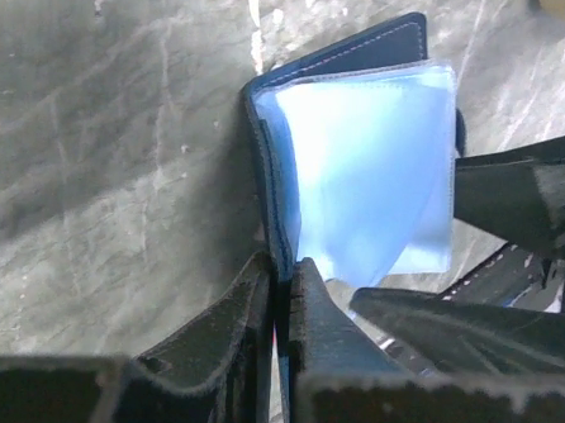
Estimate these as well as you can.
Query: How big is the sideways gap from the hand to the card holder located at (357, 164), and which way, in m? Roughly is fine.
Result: right: 0.02 metres
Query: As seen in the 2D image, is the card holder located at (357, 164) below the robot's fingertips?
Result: no
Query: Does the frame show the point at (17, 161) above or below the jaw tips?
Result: above
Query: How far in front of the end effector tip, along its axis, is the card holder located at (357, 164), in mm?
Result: about 55 millimetres
